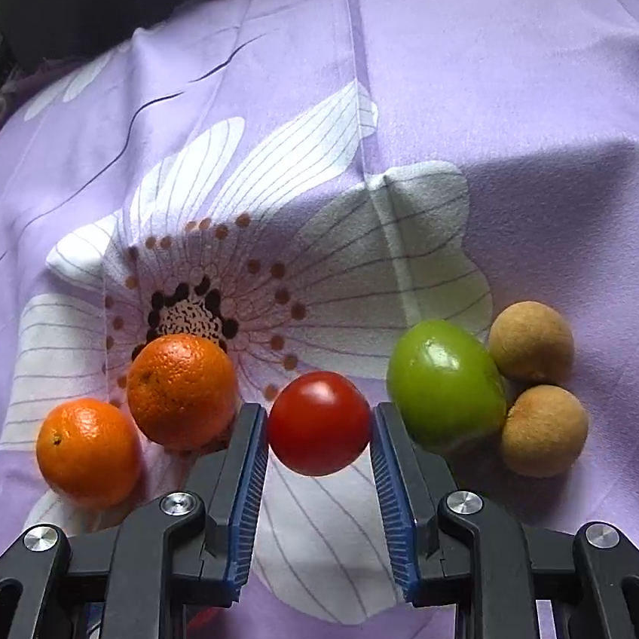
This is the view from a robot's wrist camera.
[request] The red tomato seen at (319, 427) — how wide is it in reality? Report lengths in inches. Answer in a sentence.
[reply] The width across the red tomato seen at (319, 427) works out to 1.1 in.
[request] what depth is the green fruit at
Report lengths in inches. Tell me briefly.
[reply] The scene depth at the green fruit is 4.7 in.
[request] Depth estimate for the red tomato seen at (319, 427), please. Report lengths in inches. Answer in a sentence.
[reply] The estimated depth of the red tomato seen at (319, 427) from the camera is 4.4 in.
